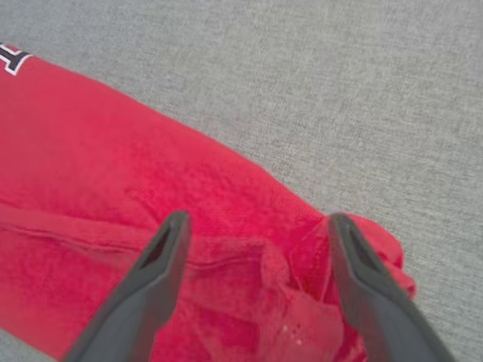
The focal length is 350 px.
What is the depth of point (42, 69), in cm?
19.8
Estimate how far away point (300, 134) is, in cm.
16.9
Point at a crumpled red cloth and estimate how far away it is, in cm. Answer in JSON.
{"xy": [76, 162], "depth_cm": 17.6}
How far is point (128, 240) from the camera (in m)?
0.155
